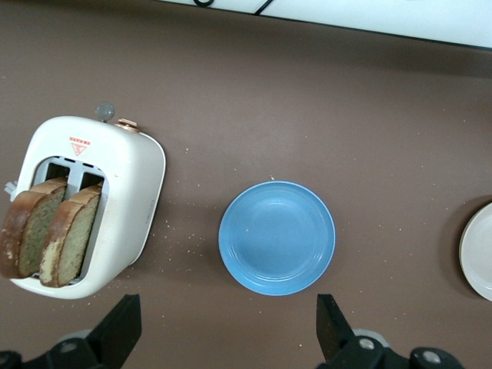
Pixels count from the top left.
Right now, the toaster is 272 millimetres from the gripper tips.
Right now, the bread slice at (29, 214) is 247 millimetres from the gripper tips.
